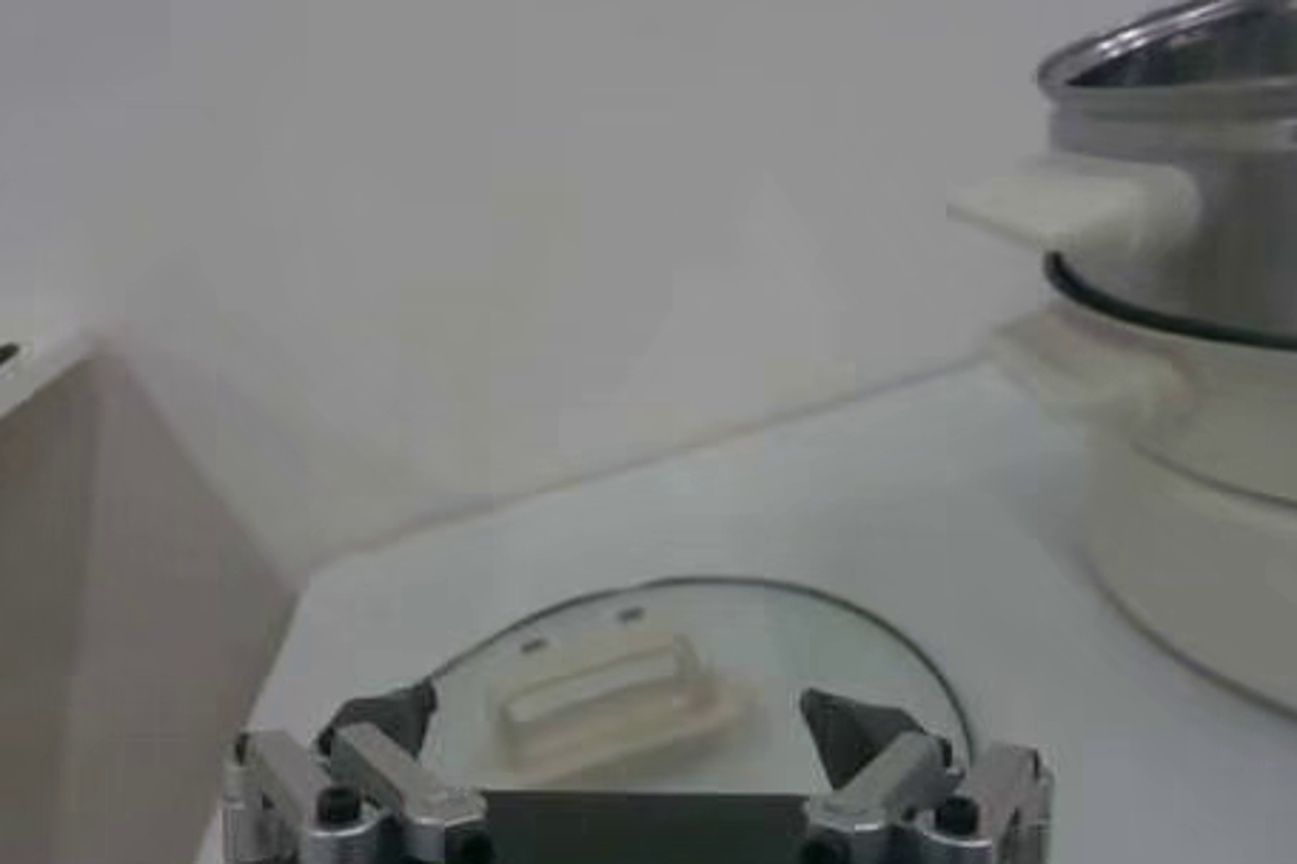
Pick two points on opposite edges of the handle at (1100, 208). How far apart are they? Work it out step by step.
Real size ≈ 7.7 cm
Edges: (963, 191), (1198, 221)
Size in pixels = √((1198 − 963)² + (221 − 191)²) = 237 px
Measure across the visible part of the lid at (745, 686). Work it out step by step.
Real size ≈ 25.5 cm
Edges: (433, 680), (951, 690)
Size in pixels = √((951 − 433)² + (690 − 680)²) = 518 px
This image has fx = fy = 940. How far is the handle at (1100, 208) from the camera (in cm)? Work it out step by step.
Depth = focal length × real size ÷ size in pixels = 940 × 7.7 ÷ 237 = 30.5 cm
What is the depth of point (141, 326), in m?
0.617
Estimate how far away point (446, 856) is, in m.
0.144
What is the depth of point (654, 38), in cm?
55.7
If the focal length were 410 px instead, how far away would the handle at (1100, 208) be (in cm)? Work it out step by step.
Depth = focal length × real size ÷ size in pixels = 410 × 7.7 ÷ 237 = 13.3 cm
